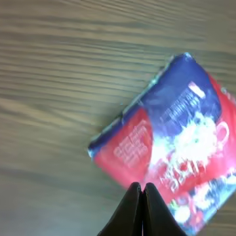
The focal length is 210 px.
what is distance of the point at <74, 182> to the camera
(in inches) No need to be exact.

around 10 inches

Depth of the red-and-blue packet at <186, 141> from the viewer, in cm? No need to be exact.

around 18 centimetres

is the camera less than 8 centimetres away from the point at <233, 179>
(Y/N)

N

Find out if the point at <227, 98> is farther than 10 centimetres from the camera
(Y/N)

Y

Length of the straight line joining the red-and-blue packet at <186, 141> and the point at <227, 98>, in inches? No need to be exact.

around 2 inches

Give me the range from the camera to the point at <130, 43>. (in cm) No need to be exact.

around 25 centimetres

